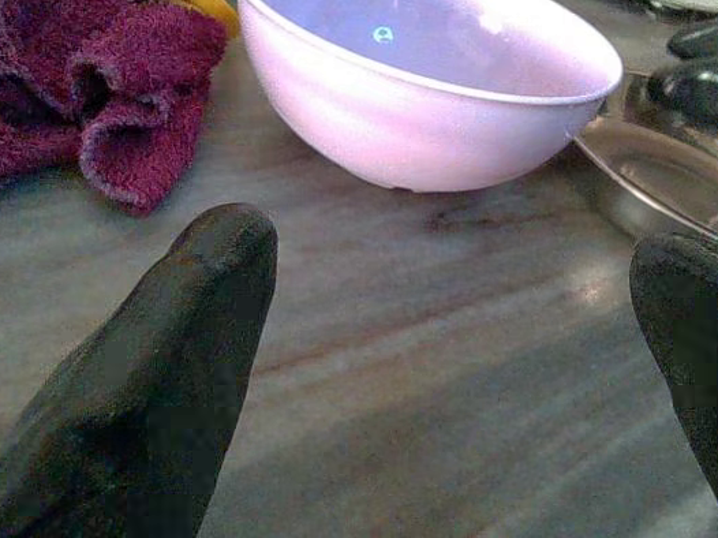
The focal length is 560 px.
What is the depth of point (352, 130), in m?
0.165
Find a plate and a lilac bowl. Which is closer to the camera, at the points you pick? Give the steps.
Plate: at (699, 178), depth ≈ 27.5 cm
Lilac bowl: at (411, 88), depth ≈ 14.5 cm
Compare the depths: 14.5 < 27.5
Closer to the camera: lilac bowl
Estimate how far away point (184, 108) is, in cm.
18.9
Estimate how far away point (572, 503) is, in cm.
13.2
